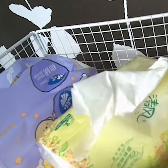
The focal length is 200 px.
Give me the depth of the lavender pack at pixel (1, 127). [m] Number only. 0.155
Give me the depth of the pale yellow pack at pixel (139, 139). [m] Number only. 0.108
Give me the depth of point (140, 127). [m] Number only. 0.112
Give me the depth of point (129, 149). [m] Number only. 0.107
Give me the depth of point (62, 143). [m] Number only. 0.134
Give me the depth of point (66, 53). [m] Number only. 0.490
